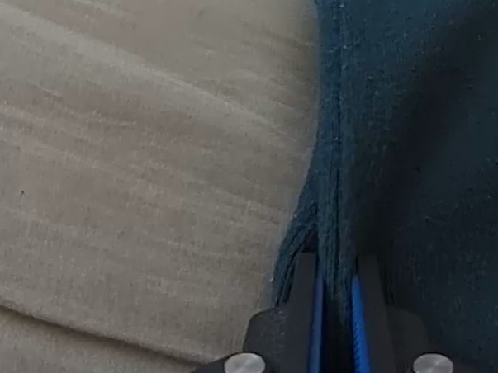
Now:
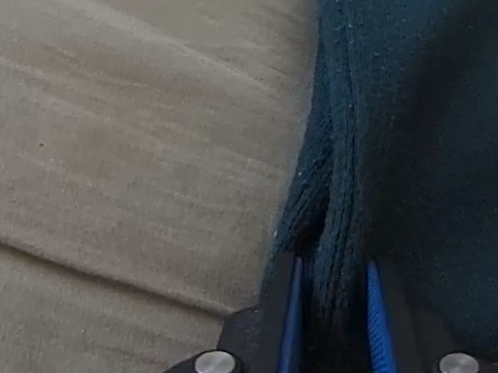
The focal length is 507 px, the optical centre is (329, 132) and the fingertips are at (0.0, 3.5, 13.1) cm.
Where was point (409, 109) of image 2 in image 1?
[403, 136]
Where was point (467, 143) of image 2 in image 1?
[482, 156]
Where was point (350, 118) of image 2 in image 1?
[336, 152]
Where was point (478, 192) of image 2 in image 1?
[496, 207]
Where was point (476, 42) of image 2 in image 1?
[487, 53]
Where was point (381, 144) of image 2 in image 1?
[371, 175]
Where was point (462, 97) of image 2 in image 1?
[469, 110]
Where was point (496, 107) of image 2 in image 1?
out of view
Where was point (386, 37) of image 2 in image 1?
[384, 57]
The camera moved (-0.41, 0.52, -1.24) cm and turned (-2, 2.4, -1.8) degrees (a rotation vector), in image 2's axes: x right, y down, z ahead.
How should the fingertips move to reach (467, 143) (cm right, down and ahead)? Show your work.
Same point in image 1: (482, 156)
Lens distortion: too large to triangulate
Depth ~ 18.7 cm
Right of the camera = (x - centre x) * depth / focal length = (467 - 329) * 18.7 / 507 = 5.1 cm
Down from the camera = (y - centre y) * depth / focal length = (143 - 132) * 18.7 / 507 = 0.4 cm
Offset = (right, down, depth) - fingertips = (5.1, 0.4, 18.7) - (0.0, 3.5, 13.1) = (5.1, -3.1, 5.6) cm
Would the fingertips close on that exact spot? no
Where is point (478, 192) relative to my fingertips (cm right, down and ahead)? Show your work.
Same point in image 1: (496, 207)
Lens distortion: too large to triangulate
Depth ~ 18.0 cm
Right of the camera ~ 5.5 cm
Down from the camera ~ 2.2 cm
Offset = (right, down, depth) - fingertips = (5.5, 2.2, 18.0) - (0.0, 3.5, 13.1) = (5.5, -1.3, 4.9) cm
Would the fingertips close on that exact spot? no
